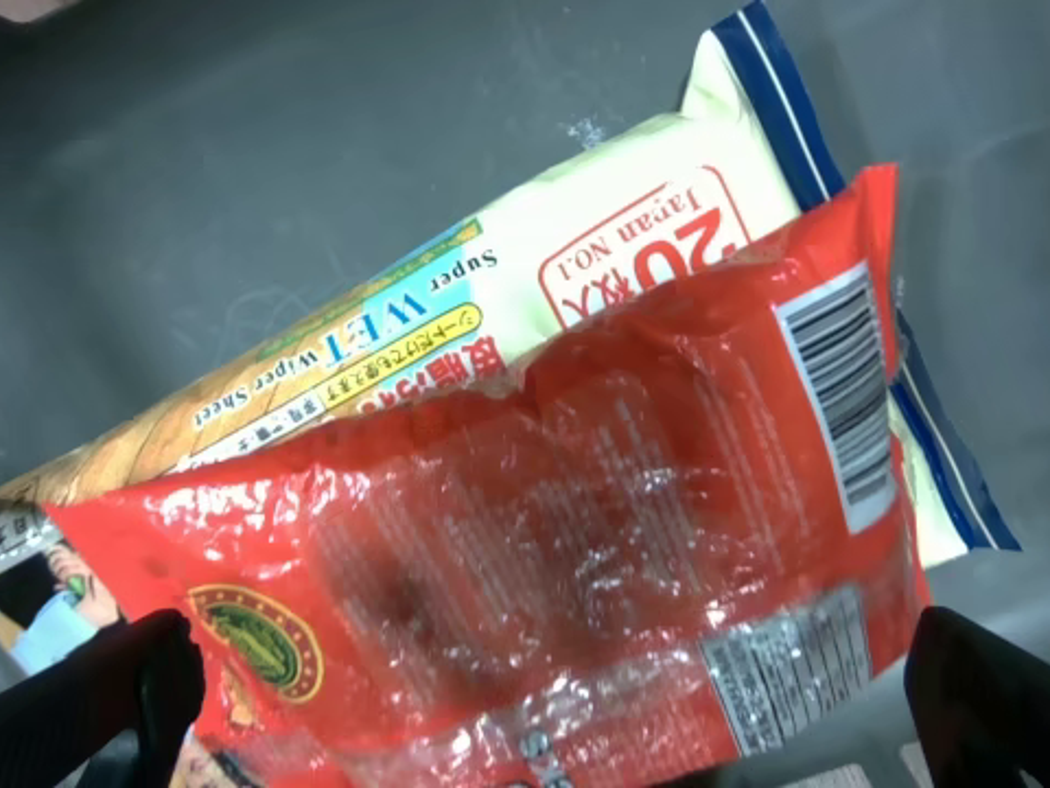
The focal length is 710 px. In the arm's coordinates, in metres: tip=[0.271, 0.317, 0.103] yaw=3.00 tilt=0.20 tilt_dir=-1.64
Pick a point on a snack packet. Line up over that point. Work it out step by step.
Snack packet: pixel (561, 570)
Going straight down, the gripper lands at: (551, 545)
Offset right in the picture ~ 0.002 m
Offset up in the picture ~ -0.005 m
Picture right, in the arm's axes = (cos(yaw), sin(yaw)) = (cos(3.00), sin(3.00)) = (-0.990, 0.141)
Picture up, in the arm's axes = (-sin(yaw), cos(yaw)) = (-0.141, -0.990)
Move = offset right * picture right + offset up * picture up = 0.002 * (-0.990, 0.141) + (-0.005) * (-0.141, -0.990) = (-0.001, 0.005) m
New position = tip + move = (0.271, 0.317) + (-0.001, 0.005) = (0.270, 0.322) m
Length of the move = sqrt((-0.001)**2 + 0.005**2) = 0.005 m
Lined up before the move (within 0.02 m)? 0.005 < 0.02, so yes
